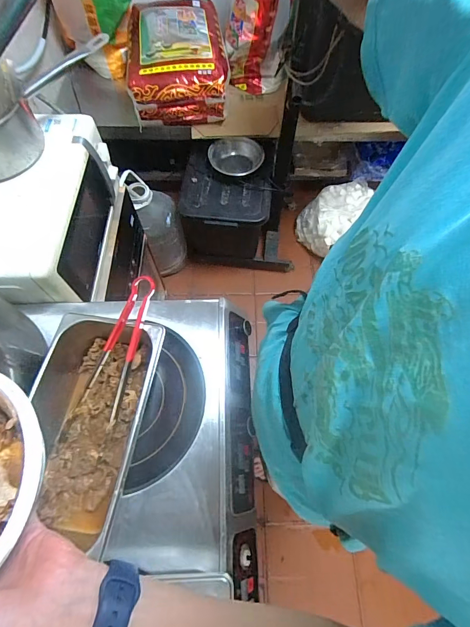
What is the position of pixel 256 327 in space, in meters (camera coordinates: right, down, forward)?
(0.100, 0.053, 1.591)

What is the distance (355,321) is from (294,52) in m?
0.967

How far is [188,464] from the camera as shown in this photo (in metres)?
0.592

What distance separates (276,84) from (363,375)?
1540 mm

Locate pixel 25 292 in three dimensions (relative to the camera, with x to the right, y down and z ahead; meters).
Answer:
(-0.390, -0.044, 0.655)

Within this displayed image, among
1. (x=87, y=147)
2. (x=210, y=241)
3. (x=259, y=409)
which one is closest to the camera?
(x=259, y=409)

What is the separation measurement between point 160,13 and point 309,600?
223.1 centimetres

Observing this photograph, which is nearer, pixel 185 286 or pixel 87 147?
pixel 87 147

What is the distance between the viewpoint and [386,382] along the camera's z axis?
0.250 m

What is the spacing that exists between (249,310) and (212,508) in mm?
1094

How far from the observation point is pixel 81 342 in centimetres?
62.7

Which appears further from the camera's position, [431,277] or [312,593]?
[312,593]

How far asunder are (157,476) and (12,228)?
522 mm

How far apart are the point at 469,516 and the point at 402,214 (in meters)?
0.187

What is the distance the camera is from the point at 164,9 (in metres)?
1.290

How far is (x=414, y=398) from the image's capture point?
0.220m

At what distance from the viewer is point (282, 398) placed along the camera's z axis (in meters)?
0.440

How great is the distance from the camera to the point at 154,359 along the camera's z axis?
0.564 meters

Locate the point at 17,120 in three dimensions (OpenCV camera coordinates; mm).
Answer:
(-428, -382, 648)

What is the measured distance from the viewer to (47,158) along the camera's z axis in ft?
2.381

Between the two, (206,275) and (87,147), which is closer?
(87,147)

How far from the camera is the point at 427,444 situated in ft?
0.690

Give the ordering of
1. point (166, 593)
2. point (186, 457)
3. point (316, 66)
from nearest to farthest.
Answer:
point (166, 593)
point (186, 457)
point (316, 66)
